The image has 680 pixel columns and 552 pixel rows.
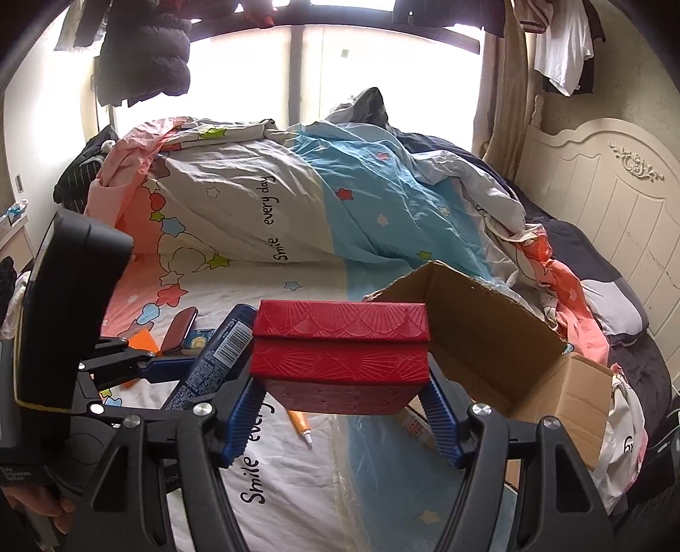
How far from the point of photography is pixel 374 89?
1.877 feet

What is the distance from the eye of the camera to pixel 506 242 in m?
0.53

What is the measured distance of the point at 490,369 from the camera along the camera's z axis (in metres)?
0.36

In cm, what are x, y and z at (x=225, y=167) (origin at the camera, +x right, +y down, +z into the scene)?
(-27.0, -28.9, 51.9)

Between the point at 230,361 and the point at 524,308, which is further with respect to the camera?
the point at 524,308

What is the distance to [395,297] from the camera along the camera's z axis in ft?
1.10

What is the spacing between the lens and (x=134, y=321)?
430 mm

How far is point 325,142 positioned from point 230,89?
88.6 cm

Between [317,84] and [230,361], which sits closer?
[230,361]

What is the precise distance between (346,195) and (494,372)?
0.44 m

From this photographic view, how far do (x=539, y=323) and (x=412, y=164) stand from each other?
1.620 feet

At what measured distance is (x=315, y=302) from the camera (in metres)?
0.10

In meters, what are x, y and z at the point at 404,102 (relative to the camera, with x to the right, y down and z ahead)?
(0.331, -0.973, 1.064)

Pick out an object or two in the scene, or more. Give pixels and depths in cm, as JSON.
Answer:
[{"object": "red box", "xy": [340, 344], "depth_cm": 9.5}, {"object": "open carton", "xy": [502, 352], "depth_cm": 33.5}]

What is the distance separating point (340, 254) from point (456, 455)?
52.3 cm

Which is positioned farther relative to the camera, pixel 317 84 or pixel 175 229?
pixel 317 84

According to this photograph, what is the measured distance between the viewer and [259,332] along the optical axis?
0.319ft

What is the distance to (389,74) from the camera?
0.97 metres
